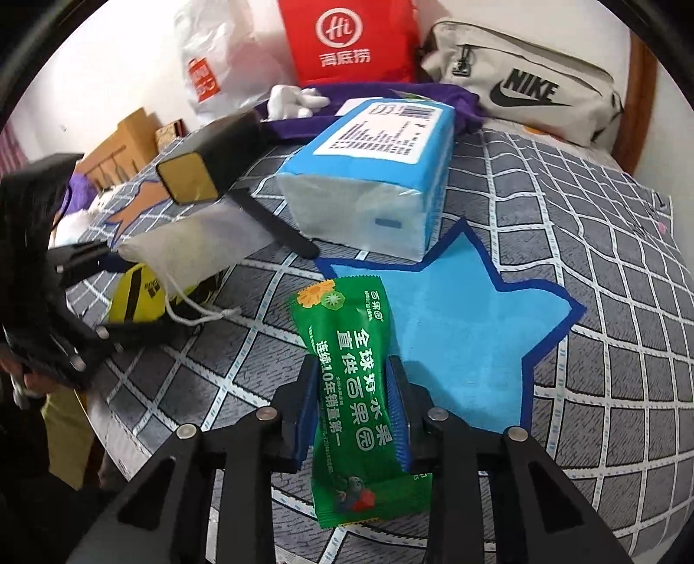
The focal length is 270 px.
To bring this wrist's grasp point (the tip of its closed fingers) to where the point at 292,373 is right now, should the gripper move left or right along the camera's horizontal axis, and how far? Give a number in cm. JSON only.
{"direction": "left", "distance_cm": 3.2}

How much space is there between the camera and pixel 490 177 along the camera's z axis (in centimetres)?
20.8

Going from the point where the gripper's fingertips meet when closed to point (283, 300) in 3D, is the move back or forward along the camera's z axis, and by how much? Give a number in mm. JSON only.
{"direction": "forward", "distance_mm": 24}

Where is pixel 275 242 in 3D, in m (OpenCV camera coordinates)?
(-0.056, -0.038, 0.185)

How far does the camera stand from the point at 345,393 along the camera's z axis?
110 millimetres

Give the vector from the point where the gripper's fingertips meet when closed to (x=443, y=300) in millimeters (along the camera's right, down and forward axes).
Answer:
(49, -34, 11)

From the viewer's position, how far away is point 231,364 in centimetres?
13.6

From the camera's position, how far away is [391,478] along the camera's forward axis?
0.09 meters

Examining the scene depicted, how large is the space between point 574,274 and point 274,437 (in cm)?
18.5

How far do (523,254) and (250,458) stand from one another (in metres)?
0.18

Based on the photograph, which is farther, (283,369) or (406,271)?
(406,271)

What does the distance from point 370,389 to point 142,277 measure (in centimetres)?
18.7

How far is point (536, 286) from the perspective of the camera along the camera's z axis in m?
0.13

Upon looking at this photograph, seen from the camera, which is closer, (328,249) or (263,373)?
(263,373)

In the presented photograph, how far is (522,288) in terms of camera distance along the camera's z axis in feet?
0.43

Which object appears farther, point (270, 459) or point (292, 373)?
point (292, 373)

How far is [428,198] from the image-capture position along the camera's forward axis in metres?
0.13

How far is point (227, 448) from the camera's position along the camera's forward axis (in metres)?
0.06

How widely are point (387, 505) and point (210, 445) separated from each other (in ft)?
0.24

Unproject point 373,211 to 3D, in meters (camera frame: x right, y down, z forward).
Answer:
(0.011, -0.046, 0.140)

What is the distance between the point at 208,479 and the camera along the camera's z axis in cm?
5.6

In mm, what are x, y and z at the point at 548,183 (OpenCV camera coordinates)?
(193, -110, 195)

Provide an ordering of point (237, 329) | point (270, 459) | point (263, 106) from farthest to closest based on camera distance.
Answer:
1. point (263, 106)
2. point (237, 329)
3. point (270, 459)

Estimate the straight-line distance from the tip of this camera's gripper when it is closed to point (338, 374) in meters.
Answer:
0.02

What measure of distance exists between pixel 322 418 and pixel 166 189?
29.8 cm

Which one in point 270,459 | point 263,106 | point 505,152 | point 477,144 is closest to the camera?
point 270,459

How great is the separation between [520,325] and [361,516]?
0.387ft
